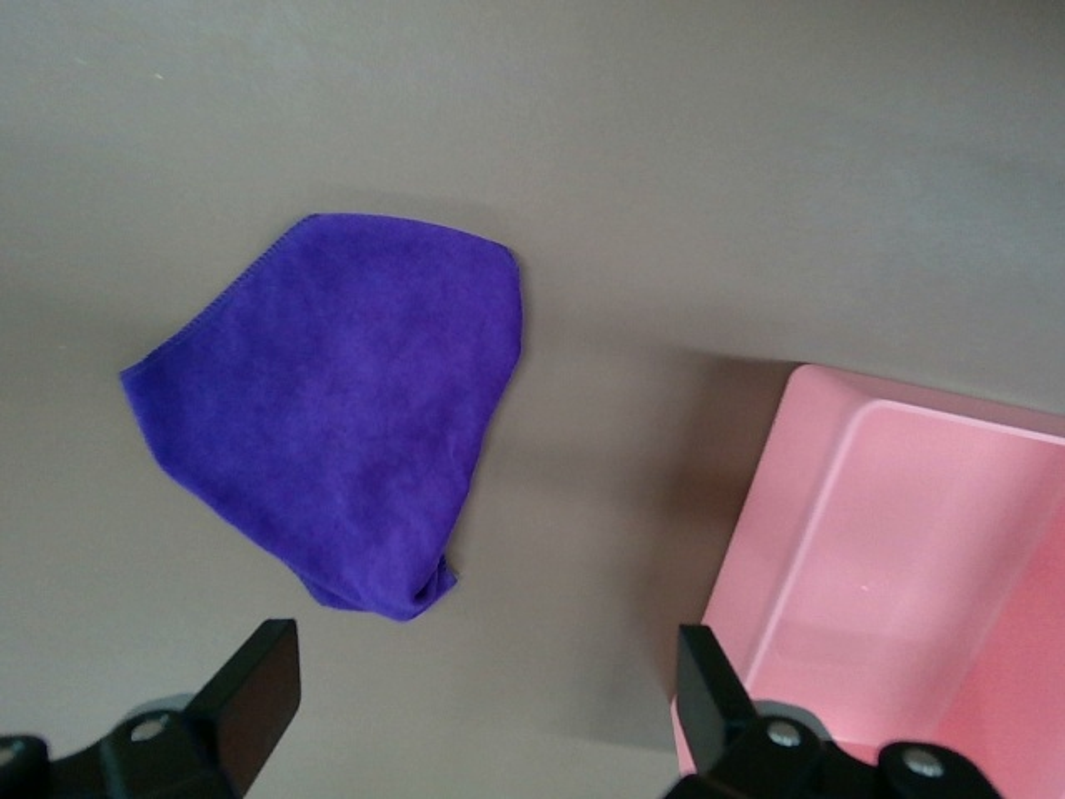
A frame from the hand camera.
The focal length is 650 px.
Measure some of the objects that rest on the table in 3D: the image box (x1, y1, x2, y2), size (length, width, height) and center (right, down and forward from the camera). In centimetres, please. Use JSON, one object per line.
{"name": "purple cloth", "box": [121, 215, 521, 621], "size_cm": [26.7, 22.6, 2.0], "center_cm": [-14.1, 0.9, 41.1]}

